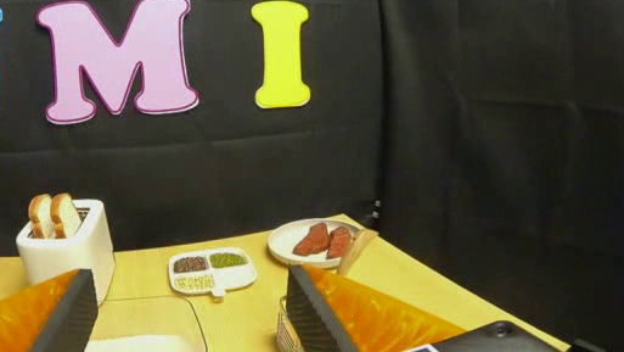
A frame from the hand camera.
- Estimate how far from the lens the spot at (x=209, y=4) is. Measure in metres. Tell me briefly.
- The spot at (x=209, y=4) appears at a camera distance of 0.835 m.
- Estimate how far from the lens the spot at (x=374, y=145) is. Measure in metres. Tell me briefly.
- The spot at (x=374, y=145) appears at a camera distance of 1.254 m.
- Estimate how far from the lens the spot at (x=142, y=213) is. Measure in metres. Tell me briefly.
- The spot at (x=142, y=213) appears at a camera distance of 0.876 m.
- Estimate how far from the lens the spot at (x=249, y=330) is. Measure in metres. Tell me briefly.
- The spot at (x=249, y=330) appears at a camera distance of 0.570 m.
